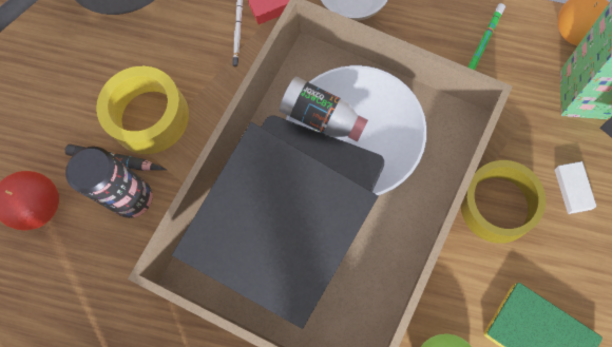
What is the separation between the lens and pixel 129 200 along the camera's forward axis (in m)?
0.725

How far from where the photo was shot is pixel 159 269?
735 mm

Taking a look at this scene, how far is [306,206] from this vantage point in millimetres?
636

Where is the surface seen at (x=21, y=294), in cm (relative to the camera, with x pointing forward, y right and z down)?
(76.6, -34.8, 14.9)

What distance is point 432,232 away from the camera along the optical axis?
0.739 m

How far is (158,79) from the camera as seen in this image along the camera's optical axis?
78.0 cm

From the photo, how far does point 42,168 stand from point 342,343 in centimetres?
45.1

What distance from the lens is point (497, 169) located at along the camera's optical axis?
0.717 meters

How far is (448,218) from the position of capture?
67.0 centimetres

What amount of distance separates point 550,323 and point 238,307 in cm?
36.6

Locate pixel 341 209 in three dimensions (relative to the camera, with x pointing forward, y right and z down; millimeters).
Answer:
(636, 38, 38)

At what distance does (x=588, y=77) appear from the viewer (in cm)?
67.8

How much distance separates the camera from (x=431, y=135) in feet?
2.544

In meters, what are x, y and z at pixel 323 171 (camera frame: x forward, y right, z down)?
(0.637, 0.019, -0.002)
